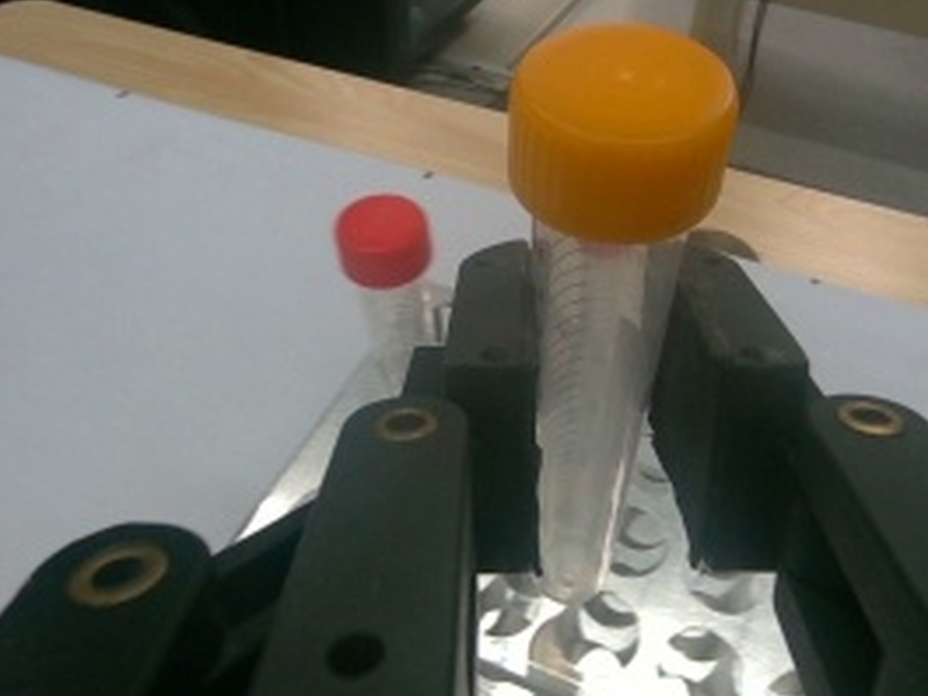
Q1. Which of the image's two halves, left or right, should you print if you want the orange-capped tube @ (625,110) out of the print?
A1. Left.

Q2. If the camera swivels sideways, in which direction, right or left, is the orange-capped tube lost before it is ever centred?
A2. Left.

